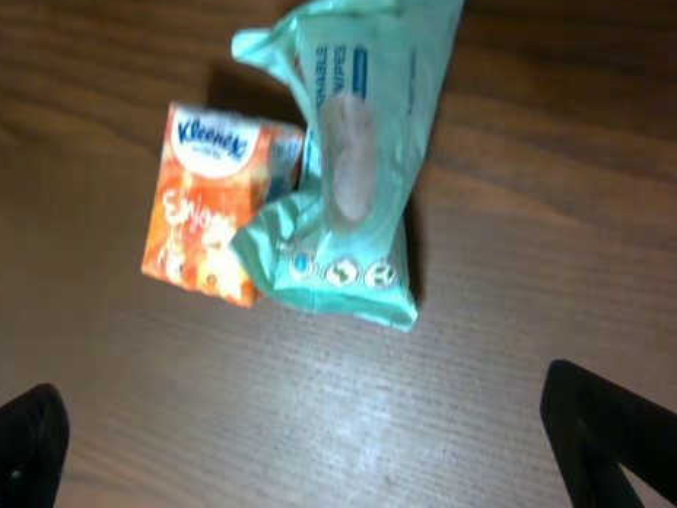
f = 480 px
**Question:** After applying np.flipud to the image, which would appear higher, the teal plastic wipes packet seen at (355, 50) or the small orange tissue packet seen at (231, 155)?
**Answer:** The small orange tissue packet

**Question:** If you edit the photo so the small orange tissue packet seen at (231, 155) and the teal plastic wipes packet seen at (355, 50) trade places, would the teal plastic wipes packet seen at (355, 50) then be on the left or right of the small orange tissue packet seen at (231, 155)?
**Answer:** Left

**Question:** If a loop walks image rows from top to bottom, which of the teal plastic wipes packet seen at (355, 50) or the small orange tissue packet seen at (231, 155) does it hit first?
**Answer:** The teal plastic wipes packet

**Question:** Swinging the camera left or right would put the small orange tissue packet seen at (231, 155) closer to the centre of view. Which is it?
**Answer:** Left

